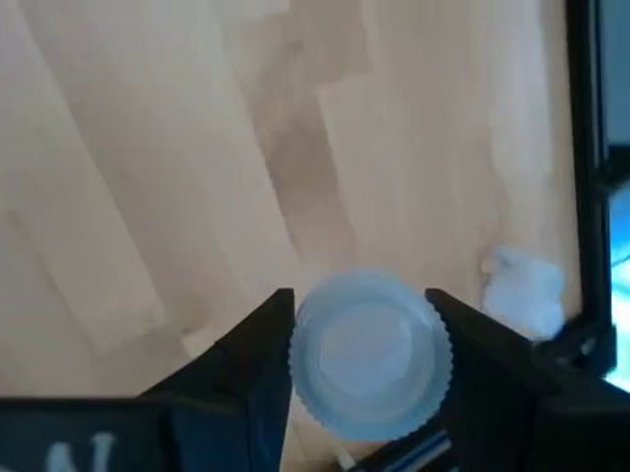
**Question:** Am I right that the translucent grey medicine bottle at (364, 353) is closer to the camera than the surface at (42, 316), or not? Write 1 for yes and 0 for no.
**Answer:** 1

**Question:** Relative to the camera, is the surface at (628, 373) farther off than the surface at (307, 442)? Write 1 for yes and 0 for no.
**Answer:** 1

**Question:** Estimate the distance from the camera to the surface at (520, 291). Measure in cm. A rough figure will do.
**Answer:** 36 cm or so.

